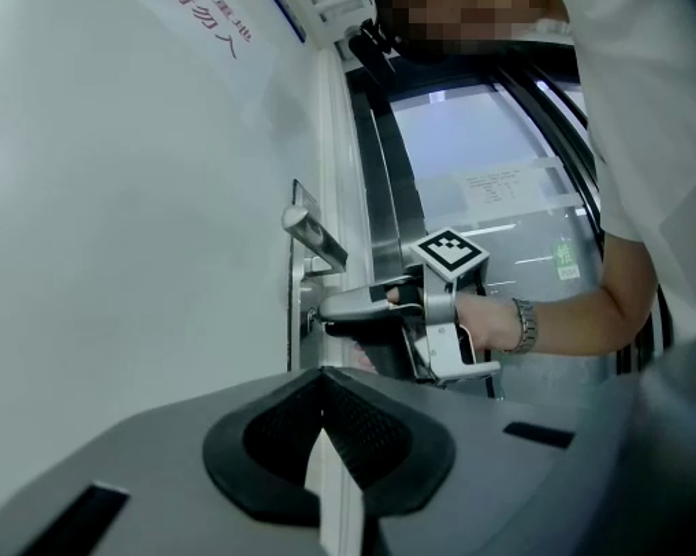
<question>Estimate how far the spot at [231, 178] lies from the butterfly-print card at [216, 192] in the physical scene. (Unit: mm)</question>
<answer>Butterfly-print card not visible.</answer>
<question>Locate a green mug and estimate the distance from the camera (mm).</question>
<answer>Not in view.</answer>
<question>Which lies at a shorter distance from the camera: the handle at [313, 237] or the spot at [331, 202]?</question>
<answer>The handle at [313, 237].</answer>
